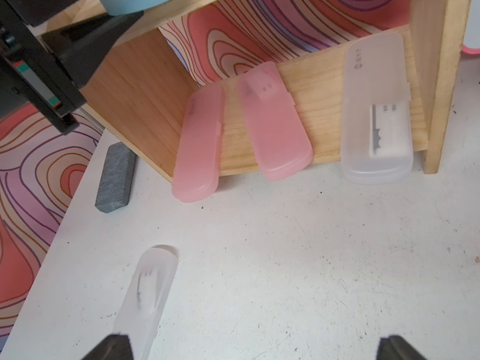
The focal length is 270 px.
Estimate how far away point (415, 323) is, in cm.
29.1
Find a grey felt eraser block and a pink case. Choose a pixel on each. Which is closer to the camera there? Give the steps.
Grey felt eraser block: pixel (114, 188), depth ≈ 58.6 cm
Pink case: pixel (275, 130), depth ≈ 39.0 cm
Depths: 39.0 < 58.6
Closer to the camera: pink case
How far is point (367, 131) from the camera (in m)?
0.33
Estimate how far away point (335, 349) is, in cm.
31.0
